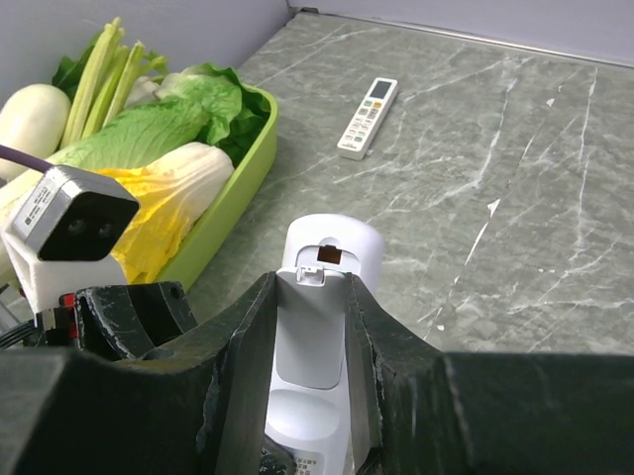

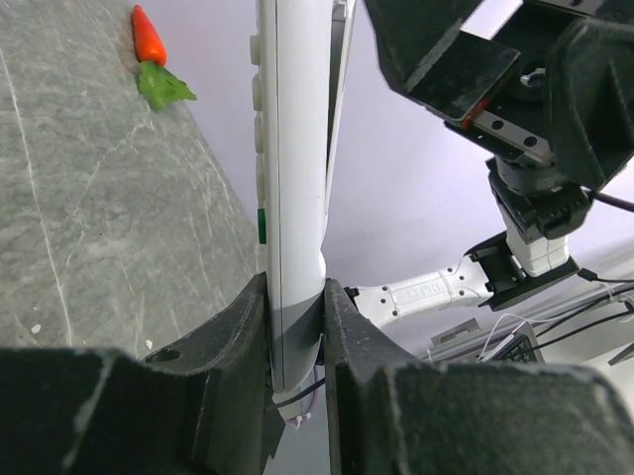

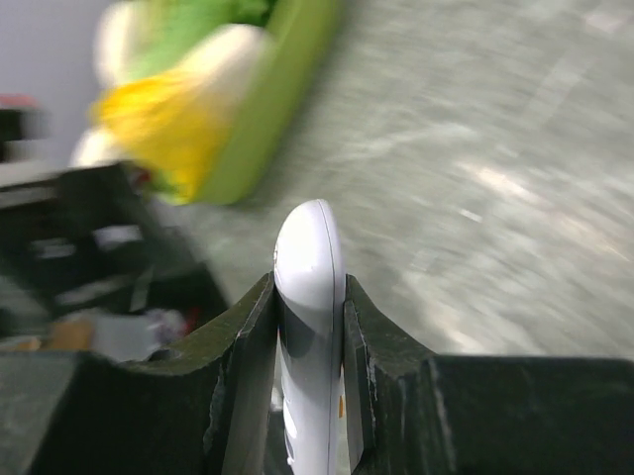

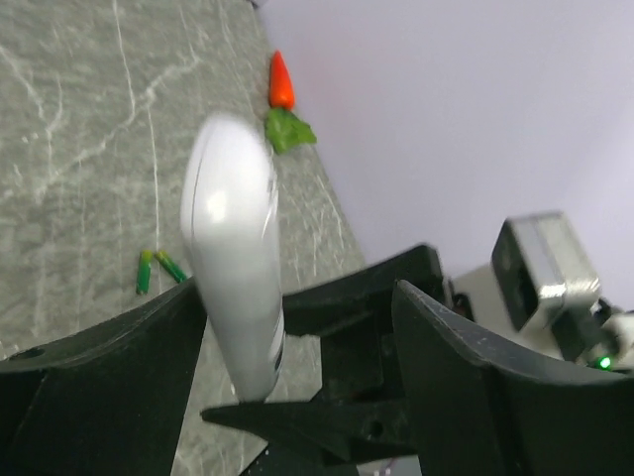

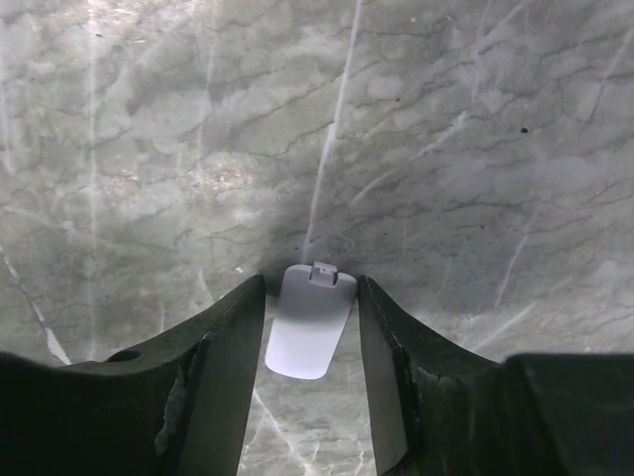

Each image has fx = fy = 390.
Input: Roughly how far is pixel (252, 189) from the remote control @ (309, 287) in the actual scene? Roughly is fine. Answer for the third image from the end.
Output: roughly 16 inches
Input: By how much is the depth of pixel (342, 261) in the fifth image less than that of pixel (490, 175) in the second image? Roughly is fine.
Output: 8 inches
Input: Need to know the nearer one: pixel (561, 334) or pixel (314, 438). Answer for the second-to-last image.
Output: pixel (561, 334)
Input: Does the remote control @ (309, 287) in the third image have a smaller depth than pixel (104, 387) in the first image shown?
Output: no
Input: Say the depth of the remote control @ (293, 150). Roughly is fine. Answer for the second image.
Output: roughly 4 inches
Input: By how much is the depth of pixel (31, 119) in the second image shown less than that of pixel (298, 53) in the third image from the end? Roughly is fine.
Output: 3 inches
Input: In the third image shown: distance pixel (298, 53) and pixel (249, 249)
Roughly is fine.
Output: roughly 9 inches
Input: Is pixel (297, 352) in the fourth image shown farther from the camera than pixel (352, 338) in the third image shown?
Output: yes
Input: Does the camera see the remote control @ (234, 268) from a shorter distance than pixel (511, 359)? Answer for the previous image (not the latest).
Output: no
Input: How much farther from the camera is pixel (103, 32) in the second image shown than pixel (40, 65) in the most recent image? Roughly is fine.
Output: 18 inches
